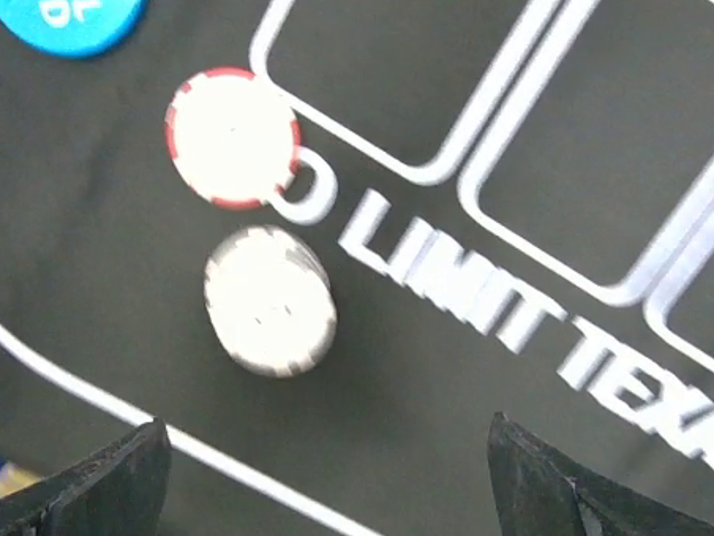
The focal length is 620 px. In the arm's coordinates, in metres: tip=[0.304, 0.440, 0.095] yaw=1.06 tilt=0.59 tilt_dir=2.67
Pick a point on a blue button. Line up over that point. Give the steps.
Blue button: pixel (70, 13)
Going straight down, the gripper lands at: (340, 349)
Gap right in the image ≈ -0.080 m
Gap up in the image ≈ 0.108 m
Image right, in the arm's axes = (cos(yaw), sin(yaw)) = (cos(1.06), sin(1.06)) = (0.489, 0.872)
Image up, in the arm's axes = (-sin(yaw), cos(yaw)) = (-0.872, 0.489)
Move = gap right × image right + gap up × image up = -0.080 × (0.489, 0.872) + 0.108 × (-0.872, 0.489) = (-0.133, -0.017) m
Target = tip + move = (0.304, 0.440) + (-0.133, -0.017) = (0.171, 0.423) m
Length of the move = √((-0.133)² + (-0.017)²) = 0.134 m
Lined up already (within 0.02 m)? 0.134 ≥ 0.02, so no
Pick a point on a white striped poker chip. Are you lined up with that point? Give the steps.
White striped poker chip: pixel (231, 124)
Going straight down, the gripper lands at: (340, 349)
Gap right in the image ≈ -0.032 m
Gap up in the image ≈ 0.075 m
Image right, in the arm's axes = (cos(yaw), sin(yaw)) = (cos(1.06), sin(1.06)) = (0.489, 0.872)
Image up, in the arm's axes = (-sin(yaw), cos(yaw)) = (-0.872, 0.489)
Move = gap right × image right + gap up × image up = -0.032 × (0.489, 0.872) + 0.075 × (-0.872, 0.489) = (-0.081, 0.009) m
Target = tip + move = (0.304, 0.440) + (-0.081, 0.009) = (0.223, 0.449) m
Length of the move = √((-0.081)² + 0.009²) = 0.081 m
Lined up (within 0.02 m)? 0.081 ≥ 0.02, so no
